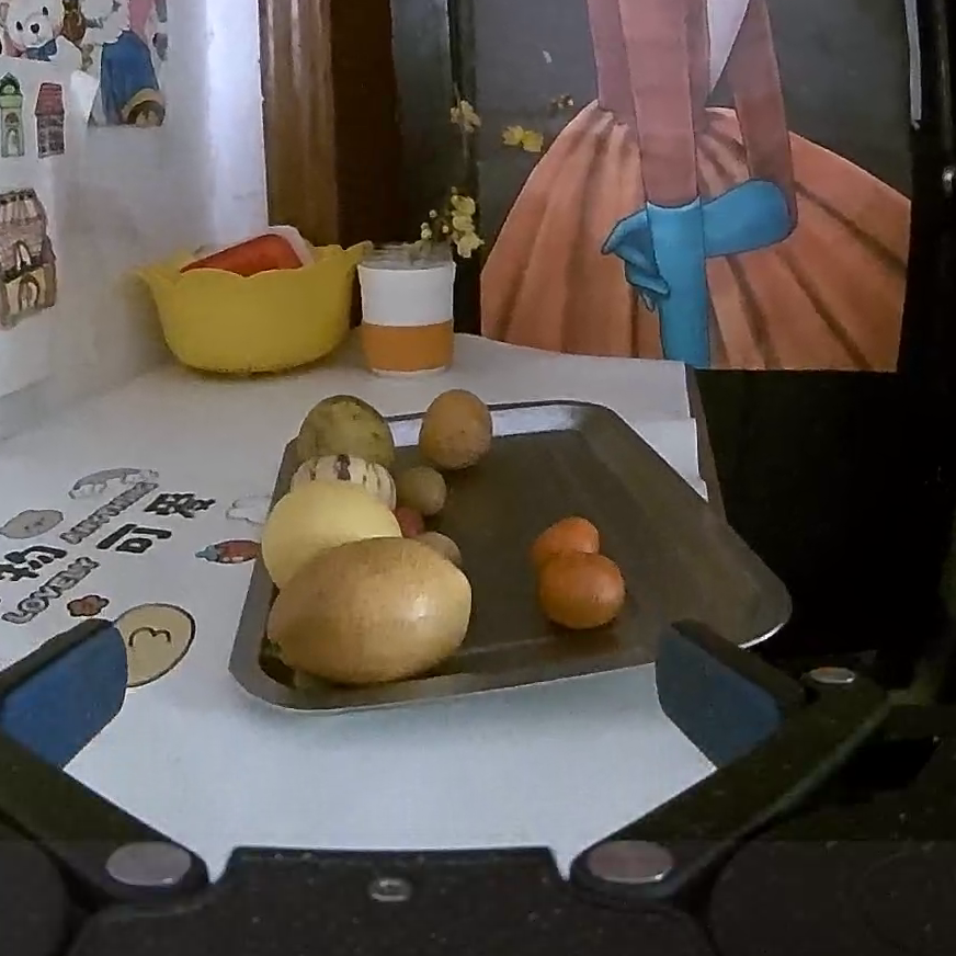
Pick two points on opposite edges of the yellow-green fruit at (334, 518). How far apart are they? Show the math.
True span: about 5.0 cm
Edge pixels: (261, 550), (377, 500)
Apparent span = sqrt((377 - 261)^2 + (550 - 500)^2) = 126 px
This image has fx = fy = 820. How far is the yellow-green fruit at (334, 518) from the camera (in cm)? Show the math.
Distance from the camera = focal length * true span / apparent span = 820 * 5.0 / 126 = 32.5 cm
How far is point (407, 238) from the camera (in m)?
1.036
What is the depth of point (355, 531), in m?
0.309
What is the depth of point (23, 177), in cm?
56.4
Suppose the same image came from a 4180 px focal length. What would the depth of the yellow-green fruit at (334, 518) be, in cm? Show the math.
Distance from the camera = focal length * true span / apparent span = 4180 * 5.0 / 126 = 165.9 cm
